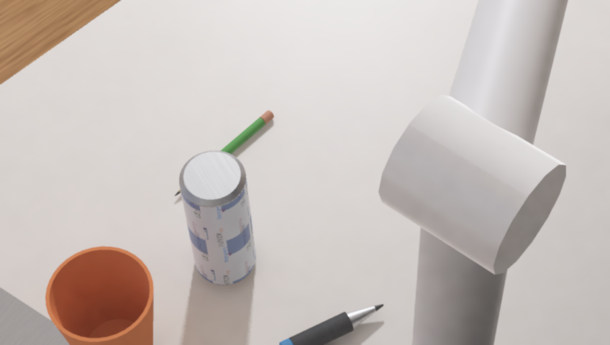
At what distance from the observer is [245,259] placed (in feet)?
3.850

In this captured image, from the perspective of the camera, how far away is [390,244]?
1.214 metres

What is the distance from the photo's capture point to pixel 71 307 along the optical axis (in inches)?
44.36

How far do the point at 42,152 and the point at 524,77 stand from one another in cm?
64.5

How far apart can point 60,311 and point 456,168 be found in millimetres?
507

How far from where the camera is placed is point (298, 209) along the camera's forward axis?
1236 mm

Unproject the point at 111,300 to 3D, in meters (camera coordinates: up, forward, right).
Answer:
(-0.105, 1.154, -0.160)

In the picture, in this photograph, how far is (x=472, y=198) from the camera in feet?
2.238

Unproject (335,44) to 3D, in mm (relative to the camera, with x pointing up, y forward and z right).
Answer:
(123, 1338, 29)

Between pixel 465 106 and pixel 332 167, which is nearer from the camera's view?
pixel 465 106

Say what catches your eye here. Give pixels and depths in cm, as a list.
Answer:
- cup (102, 298): 115.0 cm

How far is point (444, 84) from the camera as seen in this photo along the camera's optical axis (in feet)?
4.288

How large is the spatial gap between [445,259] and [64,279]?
45.3cm

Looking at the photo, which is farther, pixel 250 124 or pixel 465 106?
pixel 250 124

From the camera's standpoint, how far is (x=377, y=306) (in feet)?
3.832

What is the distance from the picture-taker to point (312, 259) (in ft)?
3.962

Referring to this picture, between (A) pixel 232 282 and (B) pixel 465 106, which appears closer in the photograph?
(B) pixel 465 106

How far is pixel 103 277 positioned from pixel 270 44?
32.3 centimetres
